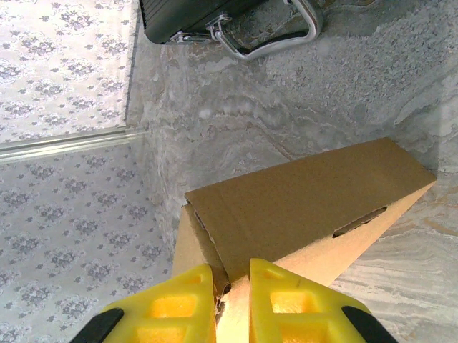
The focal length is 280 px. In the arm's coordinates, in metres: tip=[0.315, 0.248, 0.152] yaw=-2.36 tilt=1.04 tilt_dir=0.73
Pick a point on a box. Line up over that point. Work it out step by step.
Box: at (308, 214)
Spot straight below the gripper: (331, 232)
Offset right in the picture: about -0.006 m
Offset up in the picture: about 0.009 m
Picture right, in the arm's axes = (cos(yaw), sin(yaw)) = (cos(-2.36), sin(-2.36)) = (-0.710, -0.704)
Picture up, in the arm's axes = (-sin(yaw), cos(yaw)) = (0.704, -0.710)
Move = offset right * picture right + offset up * picture up = -0.006 * (-0.710, -0.704) + 0.009 * (0.704, -0.710) = (0.011, -0.002) m
Target = tip + move = (0.315, 0.248) + (0.011, -0.002) = (0.326, 0.246) m
Distance to move = sqrt(0.011^2 + (-0.002)^2) = 0.011 m
Lined up before moving (within 0.02 m)? 0.011 < 0.02, so yes
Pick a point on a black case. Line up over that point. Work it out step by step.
Black case: at (166, 17)
Spot straight below the gripper: (331, 232)
Offset right in the picture: about -0.215 m
Offset up in the picture: about 0.102 m
Picture right, in the arm's axes = (cos(yaw), sin(yaw)) = (cos(-2.36), sin(-2.36)) = (-0.710, -0.704)
Picture up, in the arm's axes = (-sin(yaw), cos(yaw)) = (0.704, -0.710)
Move = offset right * picture right + offset up * picture up = -0.215 * (-0.710, -0.704) + 0.102 * (0.704, -0.710) = (0.224, 0.079) m
Target = tip + move = (0.315, 0.248) + (0.224, 0.079) = (0.539, 0.327) m
Distance to move = sqrt(0.224^2 + 0.079^2) = 0.238 m
Lined up before moving (within 0.02 m)? 0.238 >= 0.02, so no
